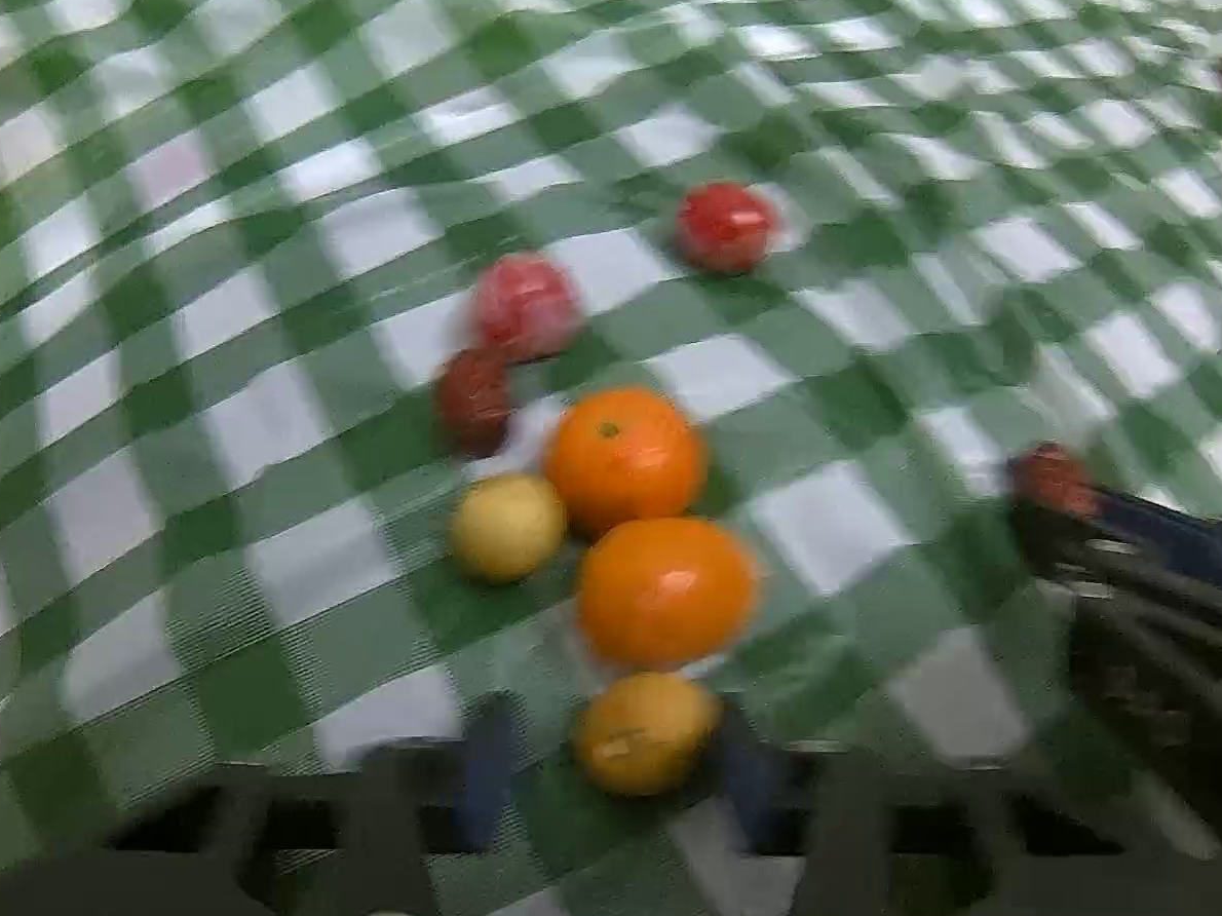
the pale yellow fruit near x=506, y=527 camera depth - 0.175 metres
the red wrapped fruit near x=725, y=224 z distance from camera - 0.231 metres
estimated width of the small yellow-orange fruit near x=645, y=732 - 0.025 metres
the pink wrapped fruit near x=525, y=301 depth - 0.205 metres
